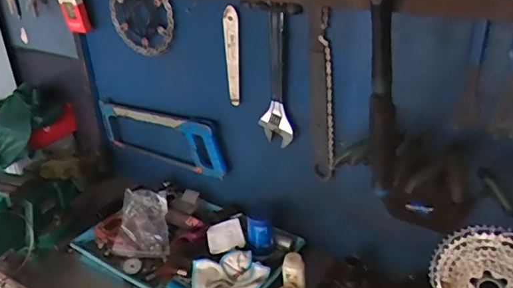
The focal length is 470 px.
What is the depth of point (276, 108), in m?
0.865
